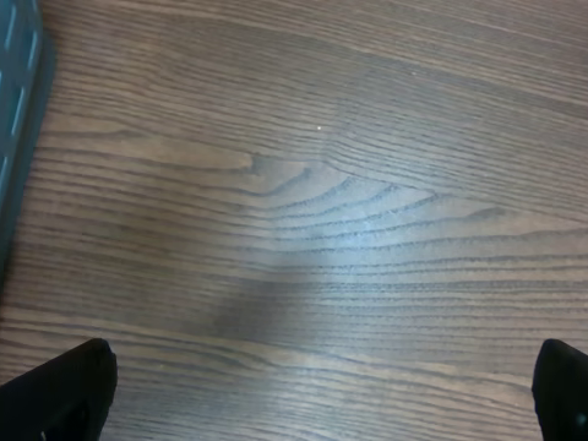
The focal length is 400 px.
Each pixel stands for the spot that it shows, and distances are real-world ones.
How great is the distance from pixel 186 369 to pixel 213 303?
0.045 metres

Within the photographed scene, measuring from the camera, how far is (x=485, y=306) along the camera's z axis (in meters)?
0.278

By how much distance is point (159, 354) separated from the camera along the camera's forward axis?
10.17 inches

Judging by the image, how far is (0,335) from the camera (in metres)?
0.251

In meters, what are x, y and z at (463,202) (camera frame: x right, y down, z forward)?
(0.123, -0.013, 0.281)

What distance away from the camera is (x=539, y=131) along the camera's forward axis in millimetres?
288

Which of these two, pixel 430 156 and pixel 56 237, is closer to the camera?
pixel 56 237

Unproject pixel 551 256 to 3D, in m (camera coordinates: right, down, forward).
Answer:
(0.193, 0.027, 0.285)

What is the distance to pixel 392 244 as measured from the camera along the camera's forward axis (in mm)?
275

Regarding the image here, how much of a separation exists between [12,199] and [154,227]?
79 mm

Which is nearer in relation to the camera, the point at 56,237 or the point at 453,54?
the point at 56,237

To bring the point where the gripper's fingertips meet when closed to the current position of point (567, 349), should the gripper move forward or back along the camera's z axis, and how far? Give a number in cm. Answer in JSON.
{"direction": "back", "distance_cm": 1.7}

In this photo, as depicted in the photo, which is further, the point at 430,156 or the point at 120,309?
the point at 430,156

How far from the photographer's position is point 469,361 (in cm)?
27.6

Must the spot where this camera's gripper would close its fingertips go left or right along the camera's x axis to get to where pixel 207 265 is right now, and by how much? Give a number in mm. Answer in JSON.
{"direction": "left", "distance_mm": 61}

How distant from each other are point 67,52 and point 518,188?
32.4cm

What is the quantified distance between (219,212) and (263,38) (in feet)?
0.404

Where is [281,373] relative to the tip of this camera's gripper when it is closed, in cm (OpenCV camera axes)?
(-1.3, 6.7, 16.9)

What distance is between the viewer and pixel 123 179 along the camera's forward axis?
0.262 m

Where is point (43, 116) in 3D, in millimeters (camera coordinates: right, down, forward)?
(-158, -65, 260)

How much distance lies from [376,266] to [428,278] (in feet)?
0.127

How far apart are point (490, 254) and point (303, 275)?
13.8 cm

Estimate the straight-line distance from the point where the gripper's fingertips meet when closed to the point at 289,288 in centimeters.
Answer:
17.3

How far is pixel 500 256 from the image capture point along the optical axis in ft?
0.923

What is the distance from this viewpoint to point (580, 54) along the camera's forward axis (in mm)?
294
